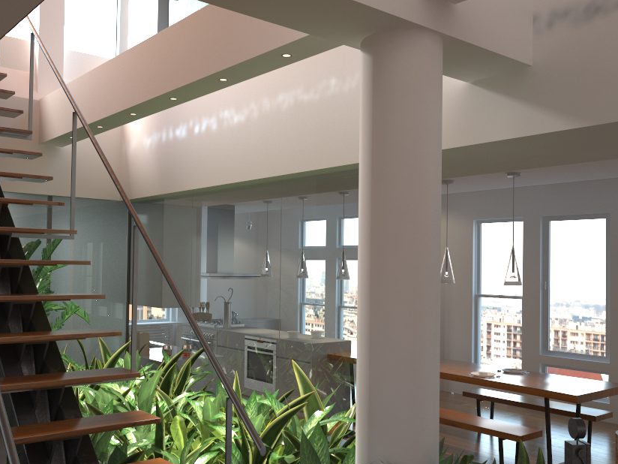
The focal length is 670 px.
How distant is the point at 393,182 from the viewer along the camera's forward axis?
2528 mm

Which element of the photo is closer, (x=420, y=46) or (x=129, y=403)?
(x=420, y=46)

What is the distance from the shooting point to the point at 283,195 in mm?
4572

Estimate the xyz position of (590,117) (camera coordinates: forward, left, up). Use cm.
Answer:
(279, -116, 47)

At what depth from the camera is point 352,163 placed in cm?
386

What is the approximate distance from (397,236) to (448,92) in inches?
45.6

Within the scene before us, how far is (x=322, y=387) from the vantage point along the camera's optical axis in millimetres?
4179

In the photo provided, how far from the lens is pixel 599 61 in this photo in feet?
9.09

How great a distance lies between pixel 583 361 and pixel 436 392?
5.82 meters

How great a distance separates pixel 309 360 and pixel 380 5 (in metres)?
2.52

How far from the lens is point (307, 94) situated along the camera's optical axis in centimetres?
420

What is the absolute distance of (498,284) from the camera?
869 cm

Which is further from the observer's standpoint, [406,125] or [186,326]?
[186,326]

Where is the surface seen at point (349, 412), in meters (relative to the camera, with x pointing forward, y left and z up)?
(3.66, -0.23, -1.00)

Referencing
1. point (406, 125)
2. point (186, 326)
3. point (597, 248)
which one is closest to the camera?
point (406, 125)

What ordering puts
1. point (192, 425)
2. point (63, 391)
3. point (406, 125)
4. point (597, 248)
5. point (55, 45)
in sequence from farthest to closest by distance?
point (597, 248)
point (55, 45)
point (192, 425)
point (63, 391)
point (406, 125)

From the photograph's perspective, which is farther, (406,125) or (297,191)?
(297,191)

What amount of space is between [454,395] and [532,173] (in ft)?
12.9

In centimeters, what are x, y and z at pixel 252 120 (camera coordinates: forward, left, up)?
(464, 39, 77)

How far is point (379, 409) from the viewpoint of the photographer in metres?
2.50

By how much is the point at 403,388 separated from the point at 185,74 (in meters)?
2.29

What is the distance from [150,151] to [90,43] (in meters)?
2.52

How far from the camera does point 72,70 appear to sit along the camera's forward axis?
620 centimetres
